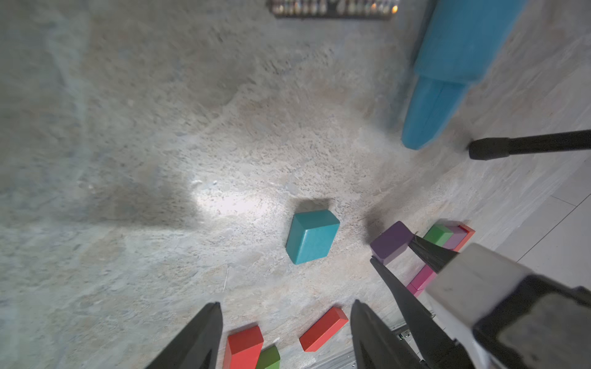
How far off is the purple block at pixel x=392, y=241 from whoever took this picture? Use a full sentence. Answer: The camera's distance to the purple block at pixel x=392, y=241 comes out to 7.1 inches.
Compute the real length of the purple block at pixel x=392, y=241. Use a full sentence. Answer: The maximum extent of the purple block at pixel x=392, y=241 is roughly 1.5 inches.
the purple block at pixel x=392, y=241, width
Use a full sentence. Answer: A grasp on the purple block at pixel x=392, y=241 requires a jaw opening of about 0.9 inches.
I'm about to grab the teal block at pixel x=311, y=236. How wide is it? Use a full sentence. Answer: Side to side, the width of the teal block at pixel x=311, y=236 is about 1.2 inches.
If I'm looking through this camera, how far away is the teal block at pixel x=311, y=236? Use a full sentence. Answer: The teal block at pixel x=311, y=236 is at a depth of 5.1 inches.
